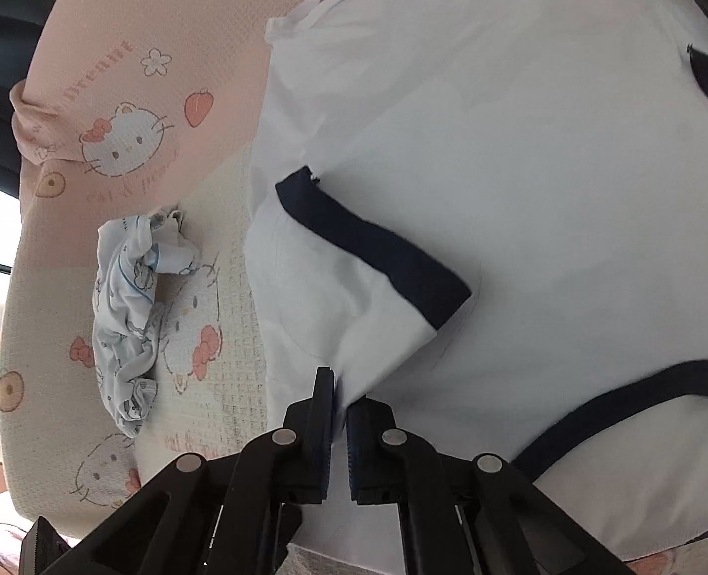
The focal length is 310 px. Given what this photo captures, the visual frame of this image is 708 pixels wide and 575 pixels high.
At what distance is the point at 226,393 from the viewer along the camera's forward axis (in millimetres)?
196

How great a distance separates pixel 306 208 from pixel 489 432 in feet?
0.406

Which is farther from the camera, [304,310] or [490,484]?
[304,310]

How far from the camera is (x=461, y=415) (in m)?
0.107

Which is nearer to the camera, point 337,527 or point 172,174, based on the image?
point 337,527

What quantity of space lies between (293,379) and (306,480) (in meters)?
0.075

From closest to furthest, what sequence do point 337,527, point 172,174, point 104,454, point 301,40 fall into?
1. point 337,527
2. point 301,40
3. point 104,454
4. point 172,174

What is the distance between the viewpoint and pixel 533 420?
91 mm

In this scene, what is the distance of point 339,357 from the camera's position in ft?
0.397

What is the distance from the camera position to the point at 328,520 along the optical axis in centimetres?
12.6

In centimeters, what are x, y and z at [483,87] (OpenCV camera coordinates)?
(7.0, -10.6, 12.6)

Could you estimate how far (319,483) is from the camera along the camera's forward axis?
0.210 feet

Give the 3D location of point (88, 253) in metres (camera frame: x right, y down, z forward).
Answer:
(-0.426, -0.058, 0.351)

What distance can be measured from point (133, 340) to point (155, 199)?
259 millimetres

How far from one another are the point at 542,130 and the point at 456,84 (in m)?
0.059

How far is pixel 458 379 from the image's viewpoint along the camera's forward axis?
107 mm

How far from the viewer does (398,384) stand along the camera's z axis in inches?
4.64

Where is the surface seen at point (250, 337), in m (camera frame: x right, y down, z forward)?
(-0.068, 0.033, 0.192)

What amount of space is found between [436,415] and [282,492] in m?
0.071

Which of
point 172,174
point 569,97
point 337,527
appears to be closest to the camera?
point 569,97

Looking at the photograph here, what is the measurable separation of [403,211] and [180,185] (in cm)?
35.8

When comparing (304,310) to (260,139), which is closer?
(304,310)

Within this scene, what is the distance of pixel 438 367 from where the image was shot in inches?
4.37
